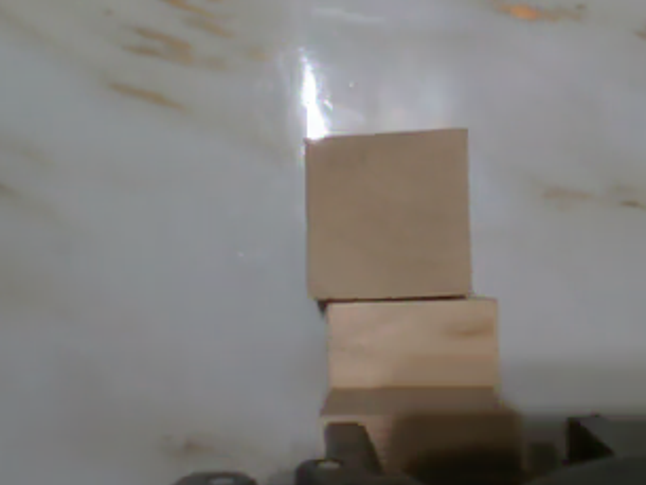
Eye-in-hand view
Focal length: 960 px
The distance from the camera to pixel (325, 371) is 33.0 centimeters.
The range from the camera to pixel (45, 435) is 33.6 centimeters.
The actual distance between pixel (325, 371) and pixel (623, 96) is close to 13.8 centimeters.
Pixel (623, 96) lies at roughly 32.4 centimeters from the camera.
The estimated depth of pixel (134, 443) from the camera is 33.4 centimeters.
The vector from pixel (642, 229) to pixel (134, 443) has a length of 18.8 centimeters.
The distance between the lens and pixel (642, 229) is 32.3 centimeters.
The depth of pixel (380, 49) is 33.0 centimeters.
